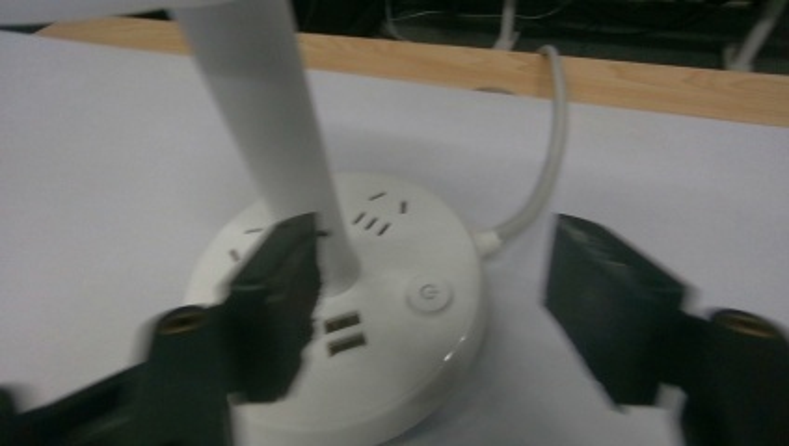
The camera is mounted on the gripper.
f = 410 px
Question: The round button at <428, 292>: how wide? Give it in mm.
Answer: Looks like 15 millimetres.

